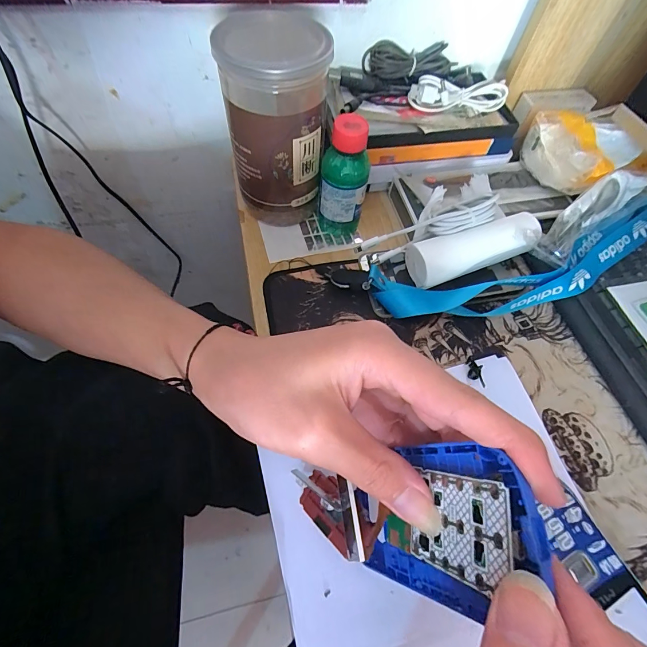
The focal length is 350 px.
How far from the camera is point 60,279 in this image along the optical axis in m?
0.23

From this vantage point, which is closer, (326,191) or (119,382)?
(326,191)

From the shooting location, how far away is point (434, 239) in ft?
1.00

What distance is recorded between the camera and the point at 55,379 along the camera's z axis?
37.6 centimetres

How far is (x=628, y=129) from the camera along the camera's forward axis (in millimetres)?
321

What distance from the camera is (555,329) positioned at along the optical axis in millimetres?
308

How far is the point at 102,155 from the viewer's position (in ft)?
1.27

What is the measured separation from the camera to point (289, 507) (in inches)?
9.10

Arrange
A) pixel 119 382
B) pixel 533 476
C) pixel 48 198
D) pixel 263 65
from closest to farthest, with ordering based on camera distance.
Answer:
1. pixel 533 476
2. pixel 263 65
3. pixel 119 382
4. pixel 48 198

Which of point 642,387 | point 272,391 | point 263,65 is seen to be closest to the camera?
point 272,391

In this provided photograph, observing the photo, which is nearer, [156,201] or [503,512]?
[503,512]

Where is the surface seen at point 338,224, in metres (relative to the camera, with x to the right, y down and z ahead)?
(0.014, -0.097, 0.341)

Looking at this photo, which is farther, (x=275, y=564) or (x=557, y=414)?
(x=275, y=564)

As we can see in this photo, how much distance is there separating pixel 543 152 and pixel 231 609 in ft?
3.43

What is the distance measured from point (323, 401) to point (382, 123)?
28.6 centimetres

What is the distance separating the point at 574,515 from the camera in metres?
0.23

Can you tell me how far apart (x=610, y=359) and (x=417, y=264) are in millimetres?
174

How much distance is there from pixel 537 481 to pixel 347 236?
0.924 feet

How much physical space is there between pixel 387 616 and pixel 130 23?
1.435 ft

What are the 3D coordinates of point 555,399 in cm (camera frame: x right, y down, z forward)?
(18.4, 6.1, 27.7)

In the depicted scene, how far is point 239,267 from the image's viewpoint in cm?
57.1

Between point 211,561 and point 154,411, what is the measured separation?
67.8 centimetres

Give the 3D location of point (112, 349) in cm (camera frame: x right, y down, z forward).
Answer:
(-13.6, 1.7, 22.3)
